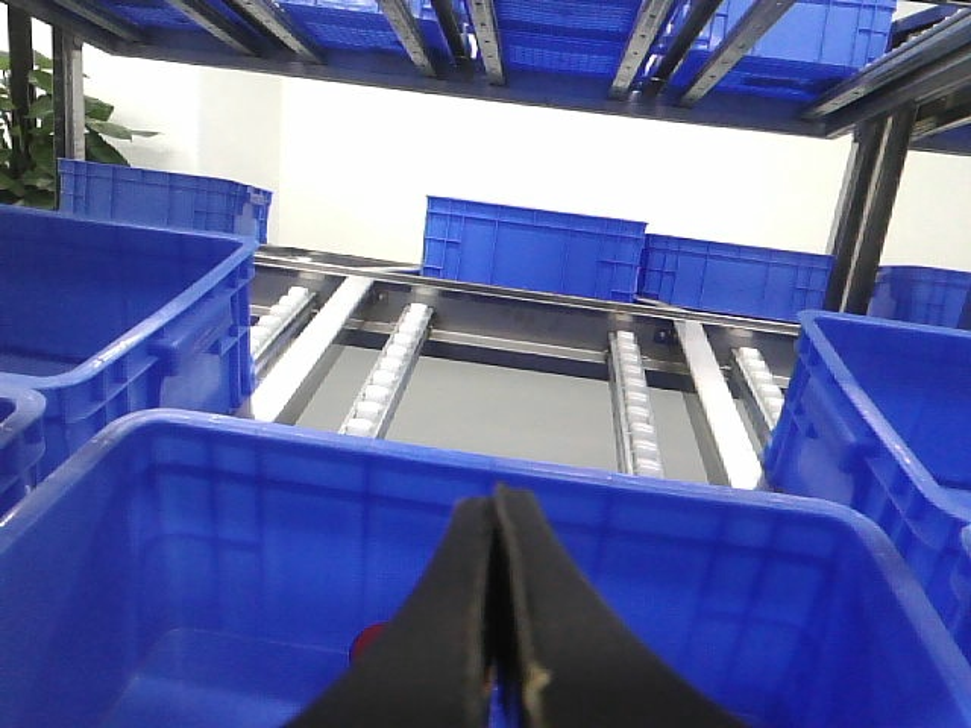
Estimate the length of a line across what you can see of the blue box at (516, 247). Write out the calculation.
Actual size ≈ 42.4 cm
Edges: (425, 236), (639, 262)
Apparent size = √((639 - 425)² + (262 - 236)²) = 216 px
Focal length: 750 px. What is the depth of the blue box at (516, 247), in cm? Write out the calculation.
Distance = focal length · actual size / apparent size = 750 · 42.4 / 216 = 147.2 cm
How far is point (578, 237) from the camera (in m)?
1.462
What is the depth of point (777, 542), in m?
0.426
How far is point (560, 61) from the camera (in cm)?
184.5
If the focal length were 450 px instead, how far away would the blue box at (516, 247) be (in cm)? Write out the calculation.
Distance = focal length · actual size / apparent size = 450 · 42.4 / 216 = 88.3 cm
